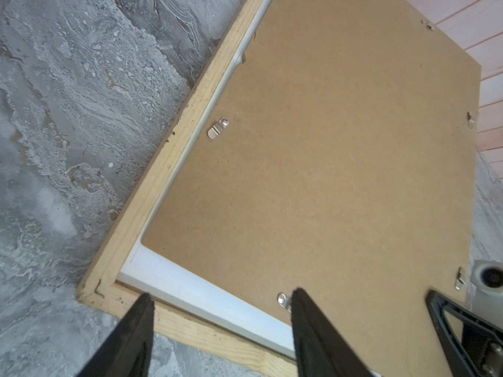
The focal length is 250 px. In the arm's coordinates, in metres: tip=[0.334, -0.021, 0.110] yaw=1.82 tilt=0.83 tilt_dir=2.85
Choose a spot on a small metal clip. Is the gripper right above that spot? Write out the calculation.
Small metal clip: pixel (223, 123)
Spot straight below the gripper: (157, 271)
Error right in the image ≈ 0.046 m
Error up in the image ≈ 0.103 m
Image right, in the arm's axes = (cos(yaw), sin(yaw)) = (cos(1.82), sin(1.82)) = (-0.247, 0.969)
Image up, in the arm's axes = (-sin(yaw), cos(yaw)) = (-0.969, -0.247)
Move = error right · image right + error up · image up = 0.046 · (-0.247, 0.969) + 0.103 · (-0.969, -0.247) = (-0.111, 0.019) m
Goal = tip + move = (0.334, -0.021) + (-0.111, 0.019) = (0.223, -0.002) m
Distance to move = √((-0.111)² + 0.019²) = 0.113 m
Lined up (within 0.02 m)? 0.113 ≥ 0.02, so no
